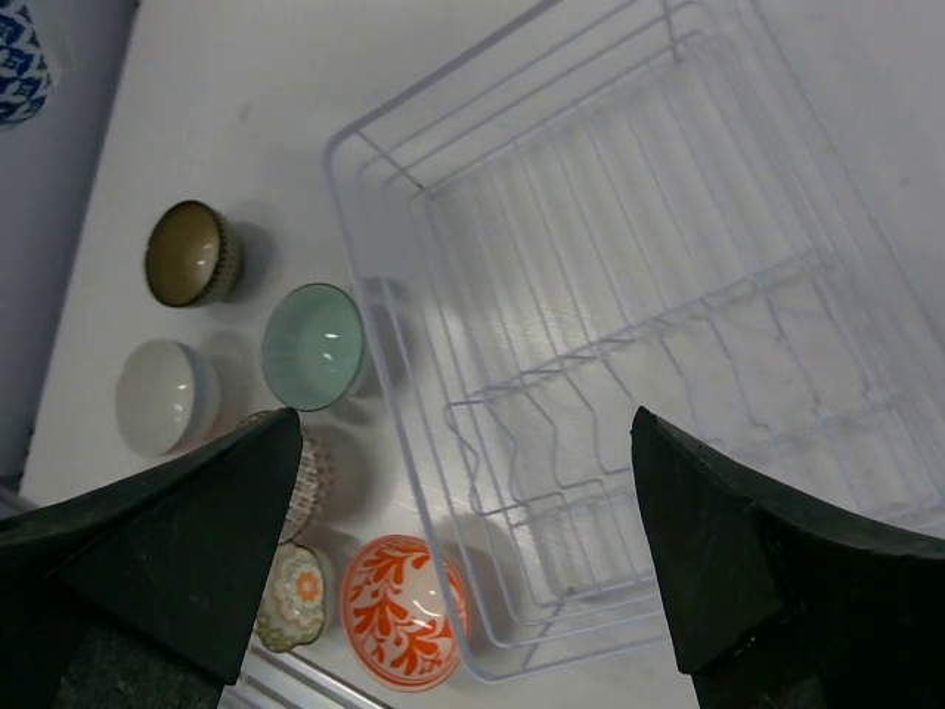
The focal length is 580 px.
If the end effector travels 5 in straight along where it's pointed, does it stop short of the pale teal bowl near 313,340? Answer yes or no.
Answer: Yes.
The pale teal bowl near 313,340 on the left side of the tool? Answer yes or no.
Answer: Yes.
